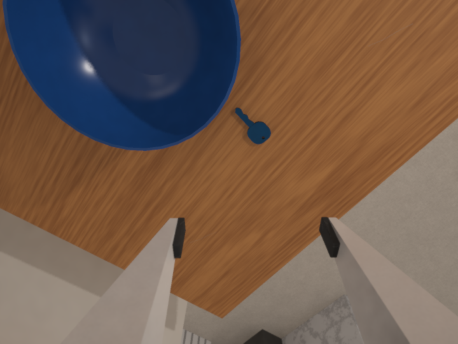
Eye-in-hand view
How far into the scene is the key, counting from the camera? roughly 14.6 inches
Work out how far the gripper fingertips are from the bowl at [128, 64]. roughly 11.7 inches
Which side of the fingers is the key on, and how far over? right: 1.1 inches
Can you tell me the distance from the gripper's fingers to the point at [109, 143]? roughly 9.1 inches
